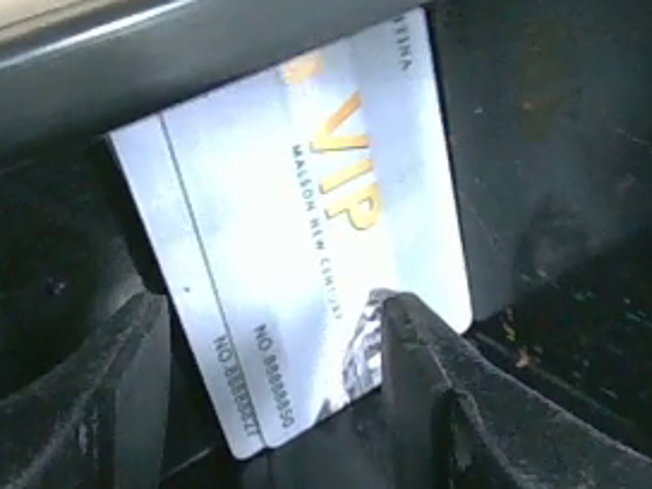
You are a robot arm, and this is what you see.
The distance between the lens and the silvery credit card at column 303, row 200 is 172 millimeters.
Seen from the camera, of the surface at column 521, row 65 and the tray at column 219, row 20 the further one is the surface at column 521, row 65.
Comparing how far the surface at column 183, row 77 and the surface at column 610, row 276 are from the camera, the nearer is the surface at column 183, row 77.
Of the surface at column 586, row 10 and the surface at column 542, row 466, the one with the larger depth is the surface at column 586, row 10.
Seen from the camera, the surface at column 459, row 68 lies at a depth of 173 millimeters.
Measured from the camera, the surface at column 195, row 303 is 167 millimeters away.
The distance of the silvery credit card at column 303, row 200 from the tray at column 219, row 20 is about 97 millimeters.
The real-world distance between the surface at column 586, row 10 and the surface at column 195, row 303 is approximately 81 millimeters.
